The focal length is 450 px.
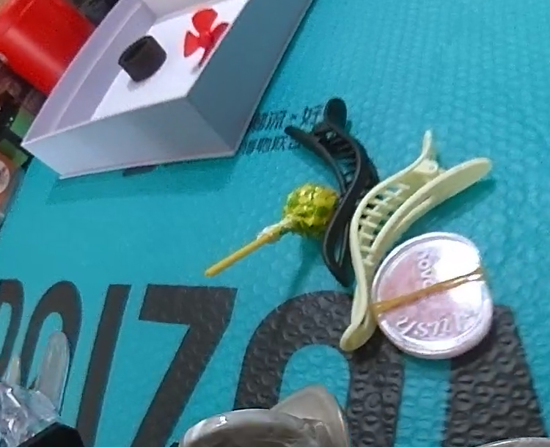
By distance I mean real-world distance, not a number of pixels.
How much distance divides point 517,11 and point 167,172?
0.859 feet

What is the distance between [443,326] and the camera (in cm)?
16.5

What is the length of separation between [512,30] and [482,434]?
0.240 m

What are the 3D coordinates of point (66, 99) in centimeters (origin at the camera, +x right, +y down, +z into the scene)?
(-20.9, -12.9, 40.4)

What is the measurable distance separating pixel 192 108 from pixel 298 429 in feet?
0.685

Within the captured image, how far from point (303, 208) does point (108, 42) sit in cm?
35.6

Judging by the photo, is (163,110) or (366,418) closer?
(366,418)

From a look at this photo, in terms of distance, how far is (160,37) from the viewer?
451mm

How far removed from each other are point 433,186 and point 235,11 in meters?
0.301

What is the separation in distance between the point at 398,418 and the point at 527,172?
13.0 cm

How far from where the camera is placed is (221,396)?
21.1cm

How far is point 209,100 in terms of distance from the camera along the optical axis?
0.269 m

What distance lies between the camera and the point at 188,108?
0.854ft

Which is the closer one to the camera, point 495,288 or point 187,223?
point 495,288

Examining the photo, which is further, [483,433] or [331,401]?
[483,433]

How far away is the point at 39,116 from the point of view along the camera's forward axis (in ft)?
1.250

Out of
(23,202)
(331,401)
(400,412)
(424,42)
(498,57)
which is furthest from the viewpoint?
(23,202)

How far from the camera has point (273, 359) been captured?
0.207 meters

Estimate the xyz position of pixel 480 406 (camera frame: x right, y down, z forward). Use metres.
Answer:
(0.079, 0.070, 0.152)

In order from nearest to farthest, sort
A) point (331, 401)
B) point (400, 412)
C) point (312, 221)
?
point (331, 401)
point (400, 412)
point (312, 221)

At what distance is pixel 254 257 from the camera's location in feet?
0.794

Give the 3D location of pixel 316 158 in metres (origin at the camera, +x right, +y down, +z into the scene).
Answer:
(0.023, -0.038, 0.257)

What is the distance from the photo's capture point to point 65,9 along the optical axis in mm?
463
